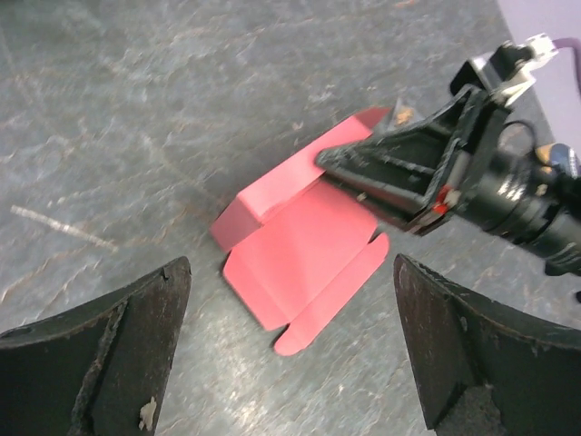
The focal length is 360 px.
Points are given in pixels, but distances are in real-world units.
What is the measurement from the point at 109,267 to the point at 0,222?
71mm

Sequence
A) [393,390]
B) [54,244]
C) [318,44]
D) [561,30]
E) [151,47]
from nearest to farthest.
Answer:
[54,244] < [151,47] < [393,390] < [318,44] < [561,30]

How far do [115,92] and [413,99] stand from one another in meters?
0.347

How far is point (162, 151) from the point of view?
0.288 metres

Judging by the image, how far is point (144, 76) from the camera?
0.297 metres

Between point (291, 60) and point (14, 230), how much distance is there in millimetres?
291

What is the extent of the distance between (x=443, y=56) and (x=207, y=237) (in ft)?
1.457

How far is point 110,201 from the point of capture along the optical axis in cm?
26.1

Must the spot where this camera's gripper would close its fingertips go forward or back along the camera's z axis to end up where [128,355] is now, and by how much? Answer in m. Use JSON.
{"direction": "back", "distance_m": 0.056}

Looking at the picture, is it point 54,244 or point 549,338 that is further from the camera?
point 54,244

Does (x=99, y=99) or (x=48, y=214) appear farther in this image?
(x=99, y=99)

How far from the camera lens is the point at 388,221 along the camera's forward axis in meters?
0.275

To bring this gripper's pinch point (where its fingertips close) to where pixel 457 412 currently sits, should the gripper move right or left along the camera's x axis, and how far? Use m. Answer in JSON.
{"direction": "right", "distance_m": 0.044}

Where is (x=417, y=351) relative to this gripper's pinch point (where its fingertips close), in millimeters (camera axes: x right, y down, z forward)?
(44, 26, -28)

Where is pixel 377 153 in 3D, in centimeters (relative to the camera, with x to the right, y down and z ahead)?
(5.6, -4.5, 24.8)

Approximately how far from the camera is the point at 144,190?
275 millimetres

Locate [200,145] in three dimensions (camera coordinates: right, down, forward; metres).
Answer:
(-0.082, -0.063, 0.305)

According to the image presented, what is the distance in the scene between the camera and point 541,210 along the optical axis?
9.09 inches

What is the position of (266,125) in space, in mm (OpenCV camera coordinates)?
(-29, -89, 342)

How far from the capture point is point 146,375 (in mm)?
104

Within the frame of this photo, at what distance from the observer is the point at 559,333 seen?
75 mm

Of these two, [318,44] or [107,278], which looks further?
[318,44]

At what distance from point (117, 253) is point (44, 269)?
0.045m

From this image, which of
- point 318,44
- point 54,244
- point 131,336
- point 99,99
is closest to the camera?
point 131,336

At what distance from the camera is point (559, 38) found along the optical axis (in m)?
0.606

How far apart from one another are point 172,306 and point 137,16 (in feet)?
0.956

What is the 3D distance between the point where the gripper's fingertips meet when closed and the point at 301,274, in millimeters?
173
